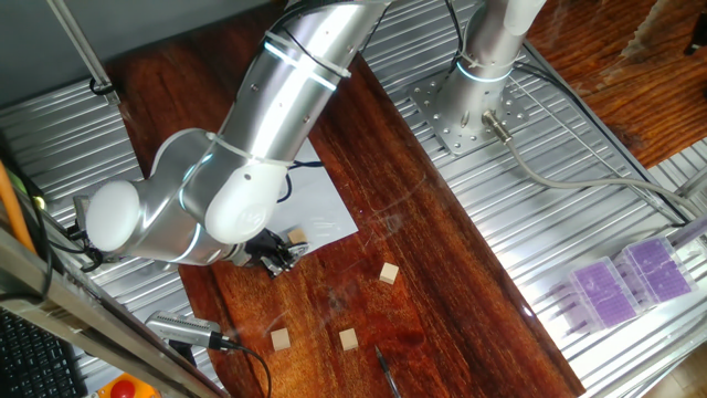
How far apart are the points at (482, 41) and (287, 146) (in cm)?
55.8
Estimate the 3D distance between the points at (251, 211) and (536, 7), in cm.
65.8
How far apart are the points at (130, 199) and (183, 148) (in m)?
0.093
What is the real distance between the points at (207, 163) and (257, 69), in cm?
13.4
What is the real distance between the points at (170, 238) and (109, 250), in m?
0.079
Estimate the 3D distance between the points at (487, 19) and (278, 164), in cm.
56.1
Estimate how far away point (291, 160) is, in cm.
64.5
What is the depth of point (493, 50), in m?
1.004
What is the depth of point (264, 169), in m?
0.618
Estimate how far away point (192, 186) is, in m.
0.637
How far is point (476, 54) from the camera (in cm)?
102.9
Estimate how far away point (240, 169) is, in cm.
61.2
